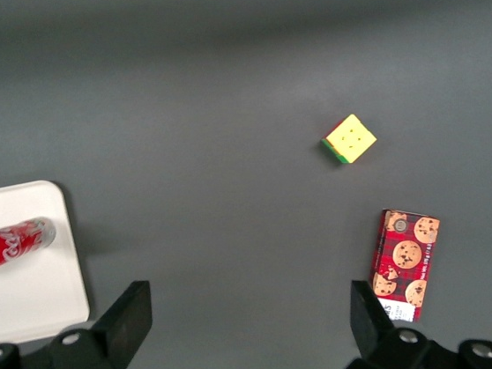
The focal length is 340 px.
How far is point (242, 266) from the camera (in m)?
0.596
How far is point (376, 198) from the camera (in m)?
0.595
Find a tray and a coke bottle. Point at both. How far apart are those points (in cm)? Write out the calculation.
Tray: at (35, 298), depth ≈ 58.9 cm
Coke bottle: at (13, 242), depth ≈ 48.8 cm
Offset in the image plane ≈ 12.6 cm
Depth offset = 58.9 - 48.8 = 10.1 cm
Straight-line distance = sqrt(offset in the image plane^2 + depth offset^2) = sqrt(12.6^2 + 10.1^2) = 16.1 cm
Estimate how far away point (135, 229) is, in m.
0.590
